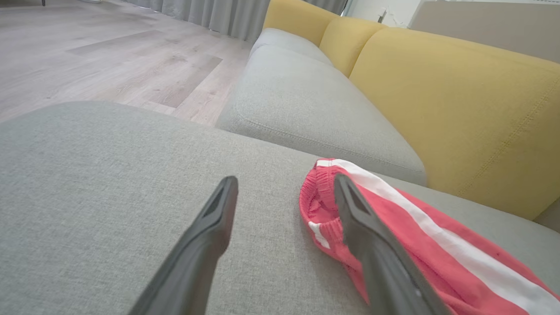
(1) Need depth of the yellow backrest at (464, 101) from the camera.
Solution: 64.4 centimetres from the camera.
(2) How far back from the lens is point (201, 59)?
Solution: Maybe 199.2 centimetres.
(3) 25 centimetres: is point (85, 288) farther than that from the camera? Write 1 for yes and 0 for no.
Solution: 0
(4) Which is further off, point (94, 305) or point (110, 174)?
Solution: Farther: point (110, 174)
(5) Estimate how far from the lens point (522, 287) is.
Solution: Depth: 20.8 centimetres.
(6) distance camera point (273, 59)
Solution: It's about 101.8 centimetres away.
